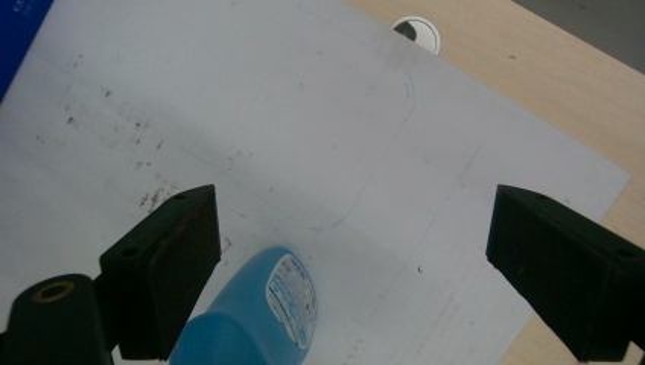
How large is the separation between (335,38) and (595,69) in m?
0.25

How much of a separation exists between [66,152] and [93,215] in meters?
0.07

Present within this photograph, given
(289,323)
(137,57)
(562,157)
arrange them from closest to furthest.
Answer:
(289,323), (562,157), (137,57)

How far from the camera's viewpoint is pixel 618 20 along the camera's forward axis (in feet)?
1.04

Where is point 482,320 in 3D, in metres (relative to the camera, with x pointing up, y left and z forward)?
(-0.132, -0.153, 0.313)

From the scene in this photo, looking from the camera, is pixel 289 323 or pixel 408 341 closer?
pixel 289 323

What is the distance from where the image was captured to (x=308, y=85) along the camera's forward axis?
0.33m

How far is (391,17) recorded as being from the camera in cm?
32.5

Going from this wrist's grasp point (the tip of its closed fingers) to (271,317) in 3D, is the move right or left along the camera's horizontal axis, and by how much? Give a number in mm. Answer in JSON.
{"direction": "left", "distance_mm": 43}

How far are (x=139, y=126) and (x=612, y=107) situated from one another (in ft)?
1.54

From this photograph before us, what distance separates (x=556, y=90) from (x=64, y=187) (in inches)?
20.28

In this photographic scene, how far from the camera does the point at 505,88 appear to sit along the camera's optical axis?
12.79 inches

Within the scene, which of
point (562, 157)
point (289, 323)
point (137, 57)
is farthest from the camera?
point (137, 57)

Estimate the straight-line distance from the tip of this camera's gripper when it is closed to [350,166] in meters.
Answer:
0.21

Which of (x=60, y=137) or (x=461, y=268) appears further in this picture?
(x=60, y=137)

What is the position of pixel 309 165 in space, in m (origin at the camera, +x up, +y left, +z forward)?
(0.017, 0.012, 0.326)

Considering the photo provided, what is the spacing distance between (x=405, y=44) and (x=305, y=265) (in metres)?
0.23

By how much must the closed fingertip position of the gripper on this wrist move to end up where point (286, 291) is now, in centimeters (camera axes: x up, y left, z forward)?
(-8.0, 3.7, 15.1)

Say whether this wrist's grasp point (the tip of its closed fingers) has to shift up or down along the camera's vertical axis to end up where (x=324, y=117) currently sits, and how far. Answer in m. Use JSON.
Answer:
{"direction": "up", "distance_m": 0.069}

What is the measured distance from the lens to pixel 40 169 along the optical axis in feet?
1.16

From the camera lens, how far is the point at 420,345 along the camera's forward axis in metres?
0.32

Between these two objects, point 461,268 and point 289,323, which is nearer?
point 289,323

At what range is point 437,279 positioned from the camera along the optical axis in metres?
0.32

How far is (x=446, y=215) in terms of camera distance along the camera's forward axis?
0.31 m

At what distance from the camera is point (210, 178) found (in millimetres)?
336

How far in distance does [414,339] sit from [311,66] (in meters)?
0.28

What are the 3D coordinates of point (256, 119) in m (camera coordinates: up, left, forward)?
(0.063, 0.066, 0.330)
